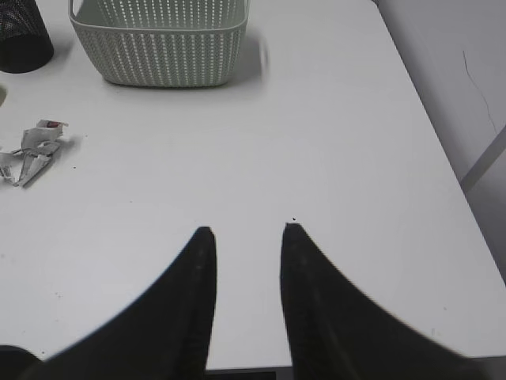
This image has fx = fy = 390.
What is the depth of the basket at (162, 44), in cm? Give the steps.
True size ≈ 18.3 cm
Edge pixels: (81, 43), (240, 43)
Size in the image = 240 - 81 = 159 px
Distance = focal length * true size / size in the image = 390 * 18.3 / 159 = 44.9 cm
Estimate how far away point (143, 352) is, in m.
0.06
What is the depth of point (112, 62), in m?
0.46
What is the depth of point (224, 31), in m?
0.44
